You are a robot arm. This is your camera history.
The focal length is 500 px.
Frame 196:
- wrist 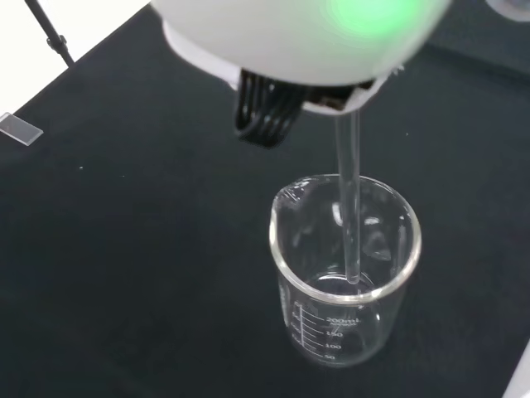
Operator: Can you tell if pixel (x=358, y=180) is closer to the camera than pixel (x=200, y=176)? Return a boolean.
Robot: true
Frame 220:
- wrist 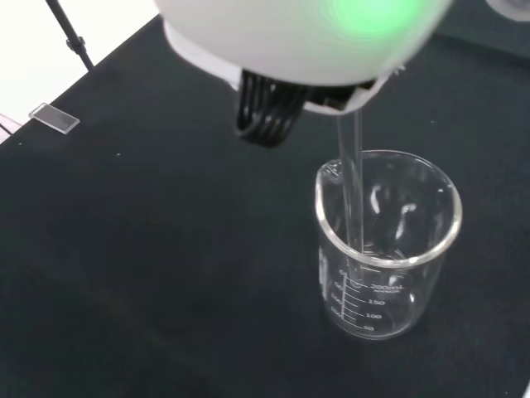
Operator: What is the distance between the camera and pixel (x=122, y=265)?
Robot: about 35.2 centimeters
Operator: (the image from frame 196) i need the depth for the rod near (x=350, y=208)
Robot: about 25.7 centimeters
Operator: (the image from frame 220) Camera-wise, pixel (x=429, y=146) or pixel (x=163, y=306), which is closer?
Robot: pixel (x=163, y=306)
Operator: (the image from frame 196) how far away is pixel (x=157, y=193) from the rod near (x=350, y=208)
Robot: about 17.3 centimeters
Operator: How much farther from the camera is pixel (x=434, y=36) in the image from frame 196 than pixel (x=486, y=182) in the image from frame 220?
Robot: 8.9 centimeters
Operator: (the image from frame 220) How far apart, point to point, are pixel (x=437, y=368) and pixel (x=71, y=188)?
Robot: about 29.1 centimeters
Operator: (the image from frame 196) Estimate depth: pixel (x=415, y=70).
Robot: about 42.9 centimeters
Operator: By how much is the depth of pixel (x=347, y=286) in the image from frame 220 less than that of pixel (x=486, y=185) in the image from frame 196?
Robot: 9.7 centimeters
